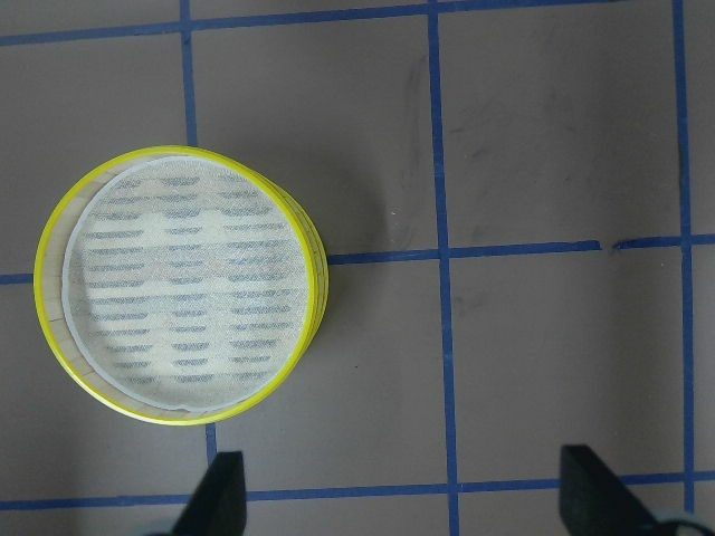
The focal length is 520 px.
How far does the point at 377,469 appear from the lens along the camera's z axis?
525 millimetres

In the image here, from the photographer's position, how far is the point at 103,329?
433mm

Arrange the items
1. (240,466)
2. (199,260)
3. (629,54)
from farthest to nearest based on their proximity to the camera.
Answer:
1. (629,54)
2. (199,260)
3. (240,466)

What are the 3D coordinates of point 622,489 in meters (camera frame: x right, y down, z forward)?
(0.060, 0.052, 0.119)

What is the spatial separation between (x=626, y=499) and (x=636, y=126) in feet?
1.553

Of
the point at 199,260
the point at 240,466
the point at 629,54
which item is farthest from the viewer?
the point at 629,54

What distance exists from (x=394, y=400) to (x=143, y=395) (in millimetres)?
235

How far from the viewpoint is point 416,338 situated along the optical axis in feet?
1.694

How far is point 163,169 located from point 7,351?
0.285 meters

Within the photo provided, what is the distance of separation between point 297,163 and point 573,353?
33.2 centimetres

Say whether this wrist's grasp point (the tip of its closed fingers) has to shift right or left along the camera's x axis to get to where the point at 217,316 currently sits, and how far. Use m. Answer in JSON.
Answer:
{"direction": "left", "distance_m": 0.134}

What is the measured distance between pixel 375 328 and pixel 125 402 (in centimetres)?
23.3

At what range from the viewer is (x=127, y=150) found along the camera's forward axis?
1.684ft

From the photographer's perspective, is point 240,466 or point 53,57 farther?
point 53,57

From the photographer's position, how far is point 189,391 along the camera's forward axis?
1.425ft

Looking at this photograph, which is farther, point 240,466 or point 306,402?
point 306,402

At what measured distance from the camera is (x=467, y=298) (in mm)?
513

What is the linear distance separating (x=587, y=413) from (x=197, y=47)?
53.0 cm

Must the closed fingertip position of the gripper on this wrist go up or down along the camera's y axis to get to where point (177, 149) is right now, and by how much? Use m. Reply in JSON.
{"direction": "up", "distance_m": 0.146}

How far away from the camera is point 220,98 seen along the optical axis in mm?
508

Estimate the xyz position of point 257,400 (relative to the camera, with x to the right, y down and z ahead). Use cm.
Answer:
(-8.2, 10.5, 39.9)

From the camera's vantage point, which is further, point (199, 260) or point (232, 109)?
point (232, 109)

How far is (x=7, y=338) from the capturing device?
0.527 meters

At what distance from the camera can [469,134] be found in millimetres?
503

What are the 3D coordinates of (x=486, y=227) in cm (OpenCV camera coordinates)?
(12.0, -3.7, 50.8)

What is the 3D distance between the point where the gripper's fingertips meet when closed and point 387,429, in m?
0.378

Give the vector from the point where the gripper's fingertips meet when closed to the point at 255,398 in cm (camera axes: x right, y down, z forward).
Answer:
(-9.5, 4.3, 24.0)
